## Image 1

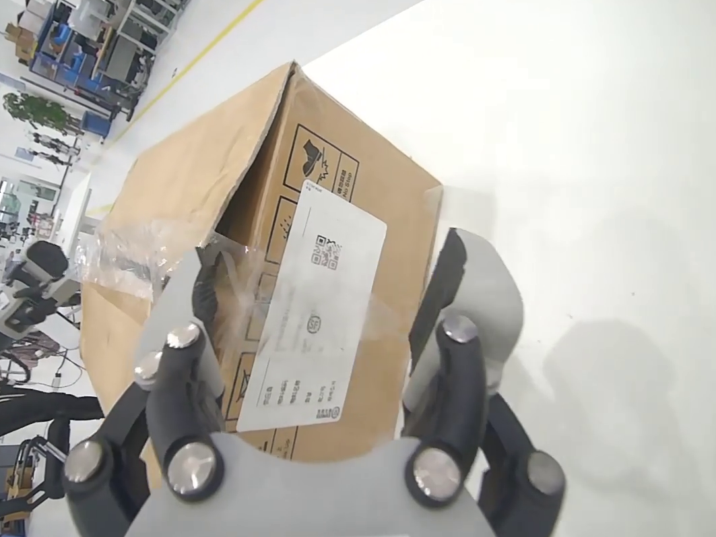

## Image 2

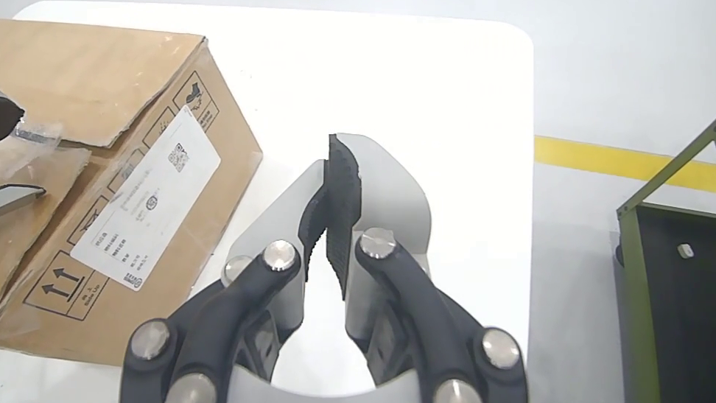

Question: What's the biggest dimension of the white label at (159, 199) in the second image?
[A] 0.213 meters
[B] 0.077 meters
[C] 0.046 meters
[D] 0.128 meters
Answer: D

